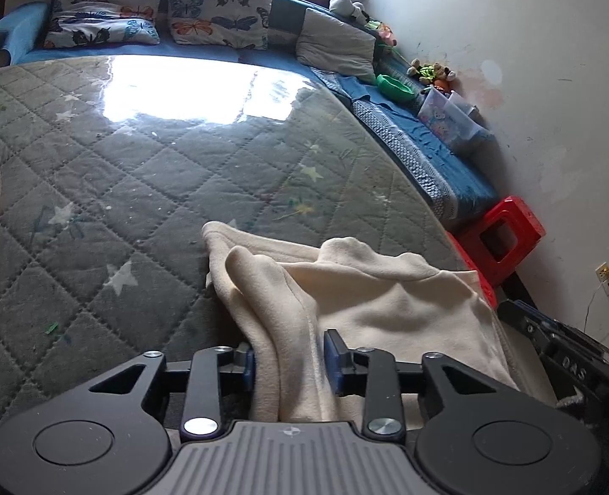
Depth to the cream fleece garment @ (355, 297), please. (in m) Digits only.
0.22
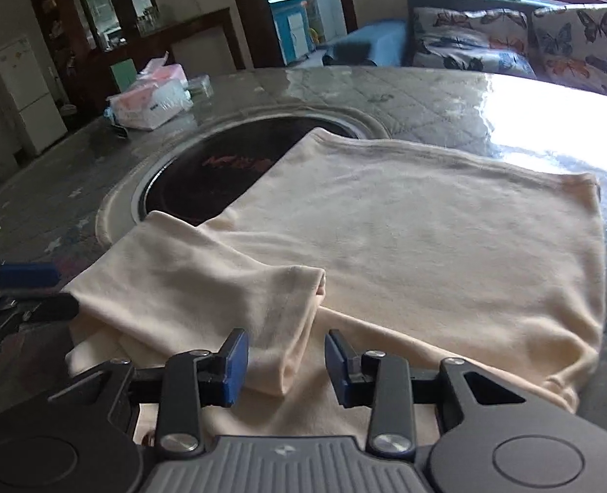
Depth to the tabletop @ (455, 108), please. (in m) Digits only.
0.38
